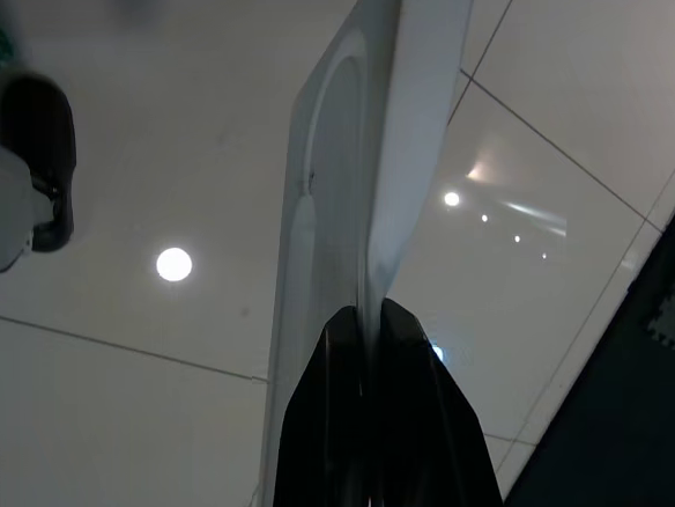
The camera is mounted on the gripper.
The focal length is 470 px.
I want to know how far pixel 52,178 is from the camera. Report lengths in mm. Answer in JSON. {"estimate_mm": 520}
Need to know if pixel 627,45 is further from the camera than pixel 603,368. Answer in JSON. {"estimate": false}
Is pixel 54,239 more in the foreground than pixel 494,19? Answer in JSON. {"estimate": true}
Give the depth of pixel 520,127 relative to the camera. Report lengths in mm. Answer in JSON. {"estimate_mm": 761}
Please report the distance between the lens and pixel 421,117. Report lengths in mm. Answer in JSON. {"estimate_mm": 89}
Pixel 627,45 to pixel 421,117, how far? Report lengths in mm. Answer in JSON. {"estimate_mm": 916}
I want to know how far pixel 54,239 is from pixel 520,127. Report lengths in mm. Answer in JSON. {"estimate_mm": 696}
In three-dimensional space, how far apart are pixel 603,368 and pixel 52,178? Report lengths in mm. Answer in JSON. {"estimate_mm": 1016}
